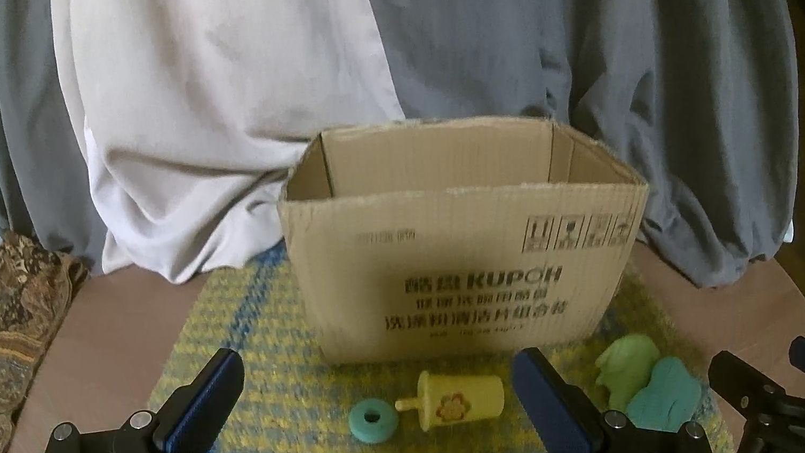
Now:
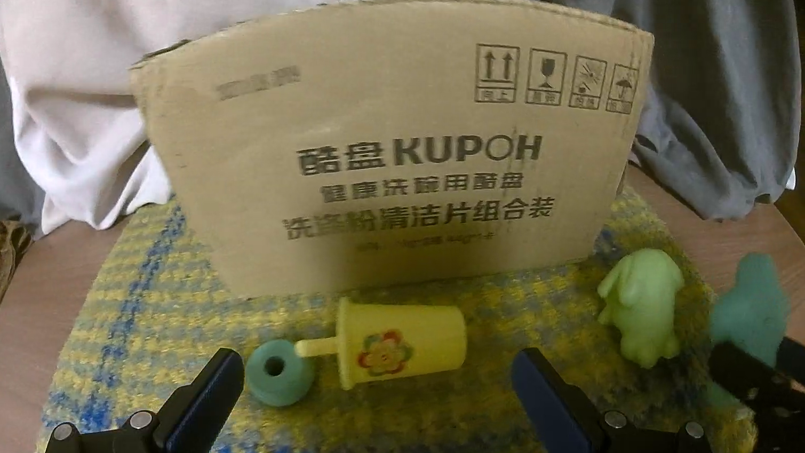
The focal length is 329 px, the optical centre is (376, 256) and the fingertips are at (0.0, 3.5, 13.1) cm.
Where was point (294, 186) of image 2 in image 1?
[397, 298]
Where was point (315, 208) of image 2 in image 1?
[409, 311]
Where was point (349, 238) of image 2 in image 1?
[428, 329]
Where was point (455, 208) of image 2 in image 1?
[501, 311]
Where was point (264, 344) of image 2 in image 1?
[361, 400]
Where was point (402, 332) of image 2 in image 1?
[464, 394]
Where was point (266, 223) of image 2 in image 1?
[371, 318]
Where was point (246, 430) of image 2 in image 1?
out of view
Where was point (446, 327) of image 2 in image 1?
[491, 390]
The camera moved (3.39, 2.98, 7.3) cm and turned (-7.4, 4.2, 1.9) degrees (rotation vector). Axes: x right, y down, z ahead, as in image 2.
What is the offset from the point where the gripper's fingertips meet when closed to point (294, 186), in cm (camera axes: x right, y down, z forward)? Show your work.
In image 1: (397, 298)
Lens distortion: small
Without the rotation = (397, 298) rotated by (7.4, -4.2, -1.9) degrees = (373, 255)
Disparity in x = 373 - 294 = 79 px
Pixels from centre = 373 - 376 = -3 px
Depth = (focal length · move right - pixels from centre · move ahead) / disparity = (329 · 3.39 - (-3) · 7.3) / 79 = (1115.31 - (-21.9)) / 79 = 1137.21 / 79 = 14.4 cm
Right of the camera ≈ -3.7 cm
Down from the camera ≈ -3.2 cm
Offset = (right, down, depth) - fingertips = (-3.7, -3.2, 14.4) - (0.0, 3.5, 13.1) = (-3.7, -6.7, 1.3) cm
Would the fingertips close on that exact spot? no
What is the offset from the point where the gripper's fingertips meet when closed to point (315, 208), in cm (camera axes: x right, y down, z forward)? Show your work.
In image 1: (409, 311)
Lens distortion: small
Without the rotation = (409, 311) rotated by (7.4, -4.2, -1.9) degrees = (386, 267)
Disparity in x = 386 - 315 = 71 px
Pixels from centre = 386 - 376 = 10 px
Depth = (focal length · move right - pixels from centre · move ahead) / disparity = (329 · 3.39 - 10 · 7.3) / 71 = (1115.31 - 73) / 71 = 1042.31 / 71 = 14.7 cm
Right of the camera = (x - centre x) · depth / focal length = (315 - 376) · 14.7 / 329 = -2.7 cm
Down from the camera = (y - centre y) · depth / focal length = (208 - 256) · 14.7 / 329 = -2.1 cm
Offset = (right, down, depth) - fingertips = (-2.7, -2.1, 14.7) - (0.0, 3.5, 13.1) = (-2.7, -5.6, 1.6) cm
Would the fingertips close on that exact spot? no
